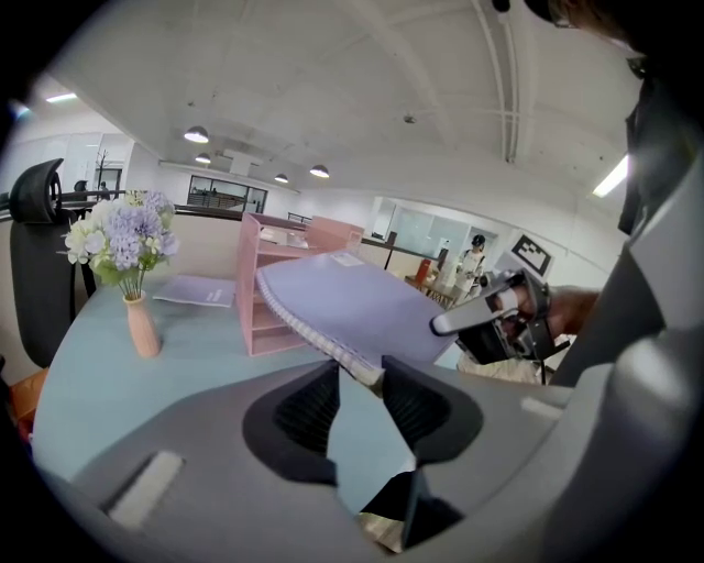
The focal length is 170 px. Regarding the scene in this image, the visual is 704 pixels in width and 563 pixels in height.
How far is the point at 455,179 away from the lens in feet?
10.149

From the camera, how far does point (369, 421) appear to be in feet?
0.845

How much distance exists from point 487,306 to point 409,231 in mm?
5821

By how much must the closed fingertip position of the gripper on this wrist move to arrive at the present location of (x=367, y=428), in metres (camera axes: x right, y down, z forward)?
(0.018, 0.227, 0.133)

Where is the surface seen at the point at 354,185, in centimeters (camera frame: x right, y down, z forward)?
(2.1, -293.5, 479.9)

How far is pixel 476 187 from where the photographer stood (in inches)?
112.32

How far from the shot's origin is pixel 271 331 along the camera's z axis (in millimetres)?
404

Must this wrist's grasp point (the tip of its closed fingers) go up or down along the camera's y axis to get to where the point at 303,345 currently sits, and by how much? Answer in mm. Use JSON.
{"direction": "down", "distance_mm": 125}

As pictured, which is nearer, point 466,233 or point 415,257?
point 415,257

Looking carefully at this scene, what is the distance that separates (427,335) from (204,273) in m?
0.769

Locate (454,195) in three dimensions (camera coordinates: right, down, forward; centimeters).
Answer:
(230.2, -189.8, 319.3)

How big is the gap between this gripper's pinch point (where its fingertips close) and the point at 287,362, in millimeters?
310

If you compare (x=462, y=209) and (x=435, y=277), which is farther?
(x=462, y=209)

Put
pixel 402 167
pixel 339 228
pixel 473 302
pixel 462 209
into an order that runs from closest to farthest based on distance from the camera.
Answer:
pixel 473 302
pixel 339 228
pixel 462 209
pixel 402 167

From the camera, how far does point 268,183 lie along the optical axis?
18.555ft

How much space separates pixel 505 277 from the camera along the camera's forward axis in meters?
0.160

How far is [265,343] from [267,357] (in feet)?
0.140

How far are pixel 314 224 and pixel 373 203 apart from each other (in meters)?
4.843

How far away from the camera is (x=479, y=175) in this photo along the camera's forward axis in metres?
2.756

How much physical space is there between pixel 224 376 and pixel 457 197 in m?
4.404

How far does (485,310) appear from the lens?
155 mm

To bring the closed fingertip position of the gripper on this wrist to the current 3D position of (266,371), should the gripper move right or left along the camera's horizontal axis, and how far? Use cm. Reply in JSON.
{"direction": "left", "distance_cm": 19.0}

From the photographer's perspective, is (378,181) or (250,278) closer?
(250,278)

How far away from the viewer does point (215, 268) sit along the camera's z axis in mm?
550

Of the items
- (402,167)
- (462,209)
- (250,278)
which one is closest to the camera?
(250,278)

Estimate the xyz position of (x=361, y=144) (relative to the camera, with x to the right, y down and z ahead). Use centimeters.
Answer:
(20.8, -383.2, 396.1)

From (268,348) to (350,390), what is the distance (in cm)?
21.3
